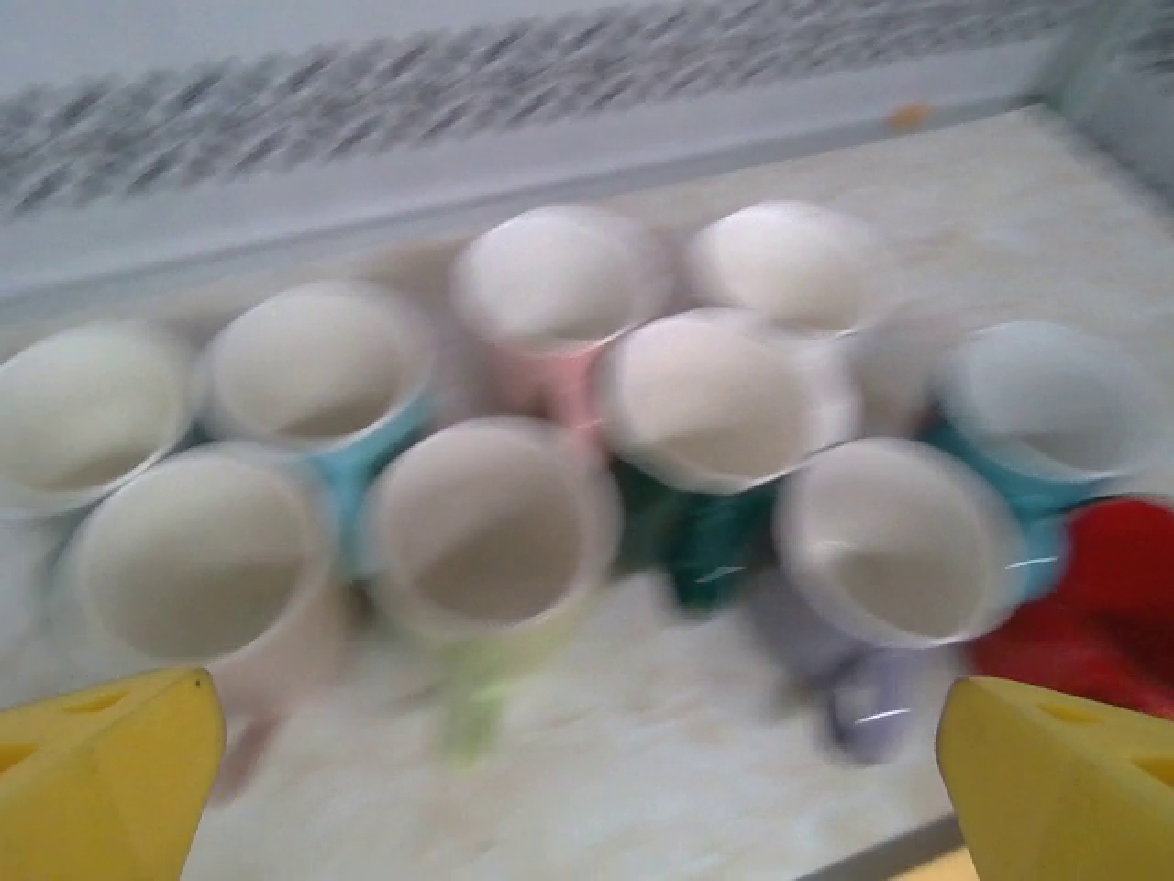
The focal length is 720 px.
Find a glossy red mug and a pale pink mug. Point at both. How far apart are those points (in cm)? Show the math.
Glossy red mug: at (1094, 641), depth ≈ 26.8 cm
Pale pink mug: at (564, 276), depth ≈ 32.9 cm
Difference in the image plane ≈ 25.1 cm
Depth difference = 32.9 − 26.8 = 6.1 cm
Distance = √(difference in the image plane² + depth difference²) = √(25.1² + 6.1²) = 25.8 cm
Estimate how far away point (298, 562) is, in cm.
26.9
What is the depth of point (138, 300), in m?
0.436
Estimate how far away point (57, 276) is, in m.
0.444
